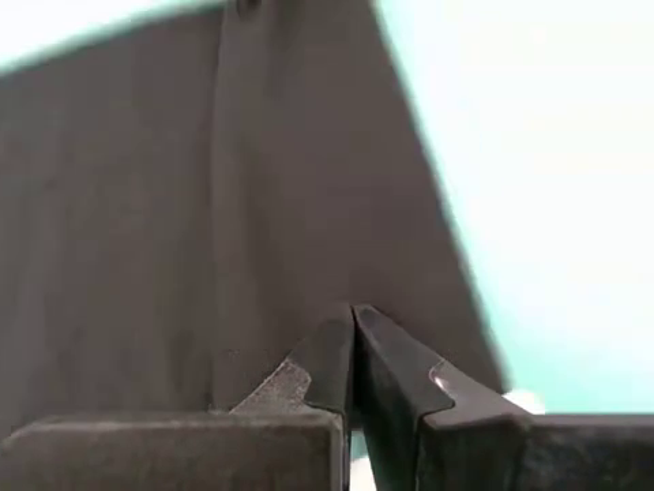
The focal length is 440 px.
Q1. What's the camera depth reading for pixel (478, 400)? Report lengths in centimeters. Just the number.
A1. 6.2

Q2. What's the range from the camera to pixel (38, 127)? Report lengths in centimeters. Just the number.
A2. 22.2

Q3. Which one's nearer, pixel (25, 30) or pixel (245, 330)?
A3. pixel (245, 330)

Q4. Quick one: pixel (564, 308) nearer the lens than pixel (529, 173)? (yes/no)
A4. Yes.

